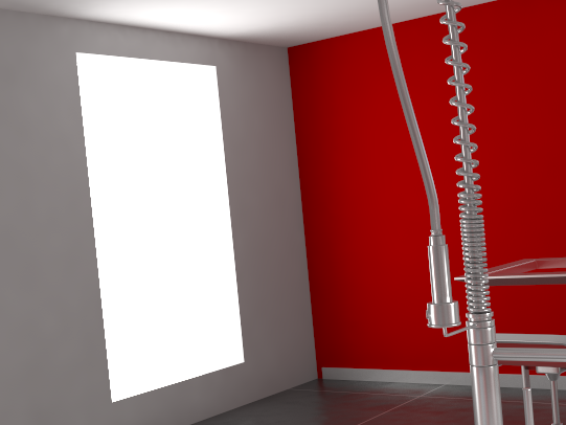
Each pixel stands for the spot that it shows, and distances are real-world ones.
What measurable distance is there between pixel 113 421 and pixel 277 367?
5.55 feet

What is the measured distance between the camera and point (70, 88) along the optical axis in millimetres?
5440

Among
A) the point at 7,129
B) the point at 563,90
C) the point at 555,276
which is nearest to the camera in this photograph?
the point at 555,276

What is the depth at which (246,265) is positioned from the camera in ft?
21.9

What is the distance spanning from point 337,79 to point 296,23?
0.79 metres

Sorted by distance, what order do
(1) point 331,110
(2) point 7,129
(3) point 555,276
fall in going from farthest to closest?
(1) point 331,110, (2) point 7,129, (3) point 555,276

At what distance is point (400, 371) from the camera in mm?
6843

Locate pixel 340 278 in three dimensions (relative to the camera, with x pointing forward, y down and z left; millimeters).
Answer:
(7120, 511, -439)

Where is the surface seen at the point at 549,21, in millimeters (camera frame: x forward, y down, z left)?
(6091, -1218, -1704)

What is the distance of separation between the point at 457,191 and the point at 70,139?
8.90 ft

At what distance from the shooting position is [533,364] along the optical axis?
3295 millimetres

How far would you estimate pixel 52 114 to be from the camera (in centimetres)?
532

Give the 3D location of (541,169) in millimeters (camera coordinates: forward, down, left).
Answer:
(6173, -280, -1687)

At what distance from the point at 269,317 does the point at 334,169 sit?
4.06ft

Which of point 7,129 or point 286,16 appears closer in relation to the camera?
point 7,129

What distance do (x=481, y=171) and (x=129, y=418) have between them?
2.88m

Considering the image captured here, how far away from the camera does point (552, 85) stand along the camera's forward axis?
20.0 feet

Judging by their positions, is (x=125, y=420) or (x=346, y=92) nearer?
(x=125, y=420)

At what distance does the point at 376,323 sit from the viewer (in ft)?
22.8

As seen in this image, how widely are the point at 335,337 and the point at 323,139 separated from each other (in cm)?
153

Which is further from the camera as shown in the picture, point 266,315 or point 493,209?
point 266,315

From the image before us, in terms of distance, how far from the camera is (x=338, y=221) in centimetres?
710

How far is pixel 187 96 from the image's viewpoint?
22.1 feet
